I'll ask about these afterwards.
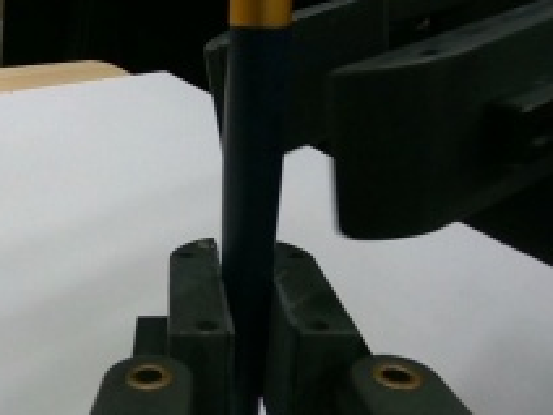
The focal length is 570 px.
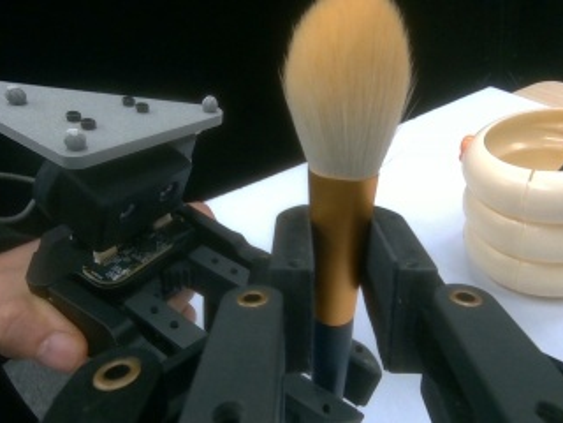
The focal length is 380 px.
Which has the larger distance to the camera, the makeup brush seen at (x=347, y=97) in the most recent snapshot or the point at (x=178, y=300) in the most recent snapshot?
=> The point at (x=178, y=300) in the most recent snapshot
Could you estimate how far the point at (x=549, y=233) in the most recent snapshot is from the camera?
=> About 8.5 inches
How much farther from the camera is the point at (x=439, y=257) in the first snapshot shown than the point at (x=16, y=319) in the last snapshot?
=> 11.8 inches
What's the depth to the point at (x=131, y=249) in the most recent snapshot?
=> About 6.2 inches
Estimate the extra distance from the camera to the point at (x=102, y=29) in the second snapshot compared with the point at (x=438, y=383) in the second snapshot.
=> About 17.4 inches
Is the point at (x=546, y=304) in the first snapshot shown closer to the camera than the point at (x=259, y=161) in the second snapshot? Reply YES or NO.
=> YES
